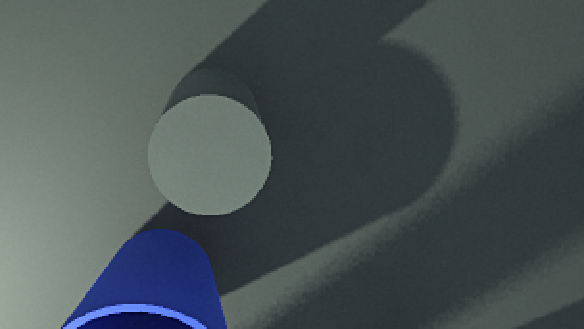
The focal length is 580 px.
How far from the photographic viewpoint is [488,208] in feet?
1.070

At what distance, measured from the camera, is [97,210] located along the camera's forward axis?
0.299 metres

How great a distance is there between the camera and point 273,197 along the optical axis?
30.9cm

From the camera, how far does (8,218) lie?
0.963 feet

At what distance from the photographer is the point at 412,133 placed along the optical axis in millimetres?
309

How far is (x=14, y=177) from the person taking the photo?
0.947 feet

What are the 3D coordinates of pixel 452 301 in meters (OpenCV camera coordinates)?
(0.091, 0.079, 0.339)

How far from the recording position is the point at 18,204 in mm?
292

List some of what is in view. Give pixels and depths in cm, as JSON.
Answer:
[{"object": "cylinder", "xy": [210, 145], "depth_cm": 21.0}]

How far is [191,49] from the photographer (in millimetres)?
284
